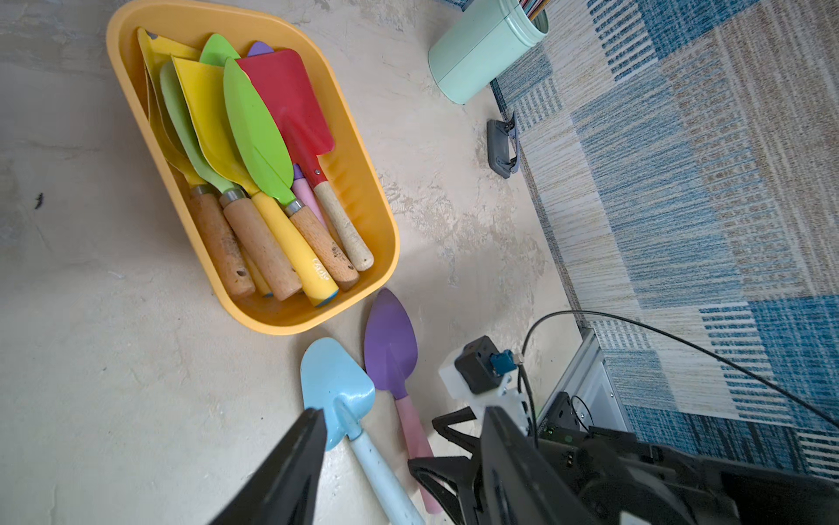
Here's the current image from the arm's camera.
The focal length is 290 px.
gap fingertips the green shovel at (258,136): 9.8 in.
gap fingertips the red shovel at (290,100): 11.1 in.
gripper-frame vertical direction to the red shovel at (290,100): Up.
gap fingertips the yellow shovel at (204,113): 10.0 in.
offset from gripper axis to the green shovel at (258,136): 5.0 in to the left; 2.3 in up.
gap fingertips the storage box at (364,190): 9.2 in.
